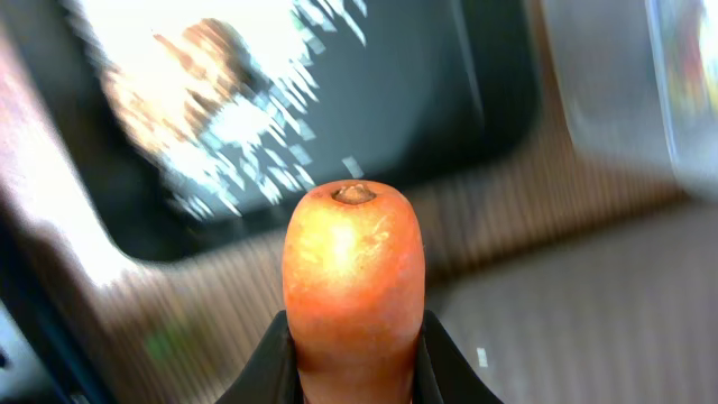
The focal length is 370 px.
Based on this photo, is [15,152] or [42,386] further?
[42,386]

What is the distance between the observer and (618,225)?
0.679ft

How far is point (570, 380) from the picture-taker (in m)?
0.225

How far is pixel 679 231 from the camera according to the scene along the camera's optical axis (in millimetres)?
211

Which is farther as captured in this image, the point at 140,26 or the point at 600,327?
the point at 600,327

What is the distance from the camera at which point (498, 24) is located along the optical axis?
178mm

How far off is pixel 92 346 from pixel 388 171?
190 mm

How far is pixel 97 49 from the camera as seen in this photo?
164mm

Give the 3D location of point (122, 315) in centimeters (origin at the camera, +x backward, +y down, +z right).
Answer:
(-19.8, 6.2, -13.1)

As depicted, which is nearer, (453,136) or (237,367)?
(453,136)

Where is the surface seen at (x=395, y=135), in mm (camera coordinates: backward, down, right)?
(-183, -34, 17)

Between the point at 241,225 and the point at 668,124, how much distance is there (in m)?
0.235

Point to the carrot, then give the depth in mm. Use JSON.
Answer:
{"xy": [353, 269], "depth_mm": 74}

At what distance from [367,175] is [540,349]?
5.92 inches

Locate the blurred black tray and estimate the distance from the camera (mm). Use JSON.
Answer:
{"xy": [450, 112], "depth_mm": 184}

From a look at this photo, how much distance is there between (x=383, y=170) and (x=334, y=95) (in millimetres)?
44

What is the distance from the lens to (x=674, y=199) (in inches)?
8.14

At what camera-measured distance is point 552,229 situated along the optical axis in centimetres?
20.5

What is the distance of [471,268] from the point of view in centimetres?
20.5
